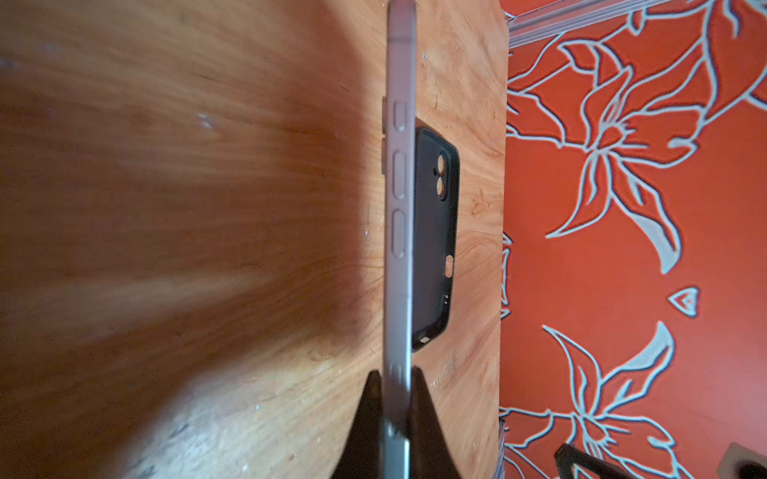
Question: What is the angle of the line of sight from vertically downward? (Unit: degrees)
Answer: 55

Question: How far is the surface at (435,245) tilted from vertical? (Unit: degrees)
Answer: 88

